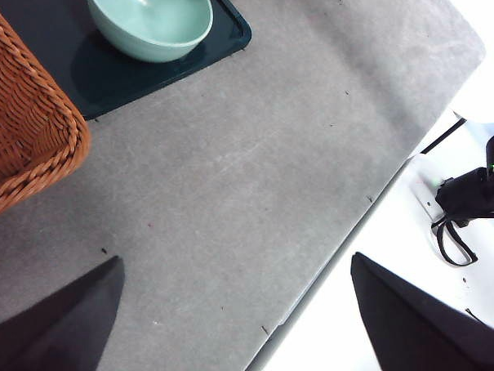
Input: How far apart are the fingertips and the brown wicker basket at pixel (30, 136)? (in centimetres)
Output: 24.3
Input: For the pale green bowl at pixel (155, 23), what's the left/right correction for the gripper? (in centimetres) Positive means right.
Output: -9.2
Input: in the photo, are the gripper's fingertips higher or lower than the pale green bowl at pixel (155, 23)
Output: lower
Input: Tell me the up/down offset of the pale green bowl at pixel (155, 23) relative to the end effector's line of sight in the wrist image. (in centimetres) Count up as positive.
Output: 8.4
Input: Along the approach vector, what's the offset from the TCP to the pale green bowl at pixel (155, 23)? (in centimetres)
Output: 33.2
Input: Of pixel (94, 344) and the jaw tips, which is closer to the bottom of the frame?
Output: pixel (94, 344)
